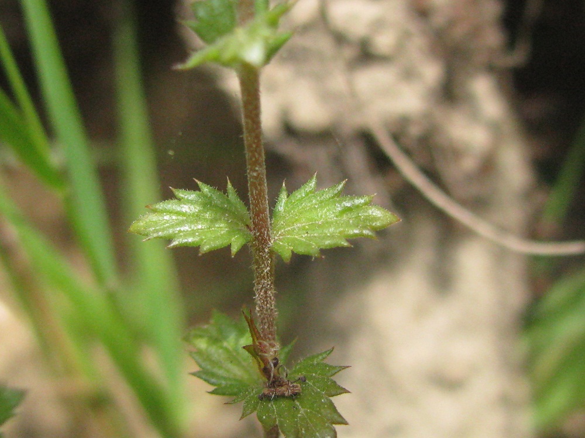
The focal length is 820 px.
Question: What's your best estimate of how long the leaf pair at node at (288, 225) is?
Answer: 0.019 m

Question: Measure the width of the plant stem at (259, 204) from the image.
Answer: 0.001 m

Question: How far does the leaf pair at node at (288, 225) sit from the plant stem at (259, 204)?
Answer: 0.004 m

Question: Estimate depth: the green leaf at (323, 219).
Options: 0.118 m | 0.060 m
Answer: 0.060 m

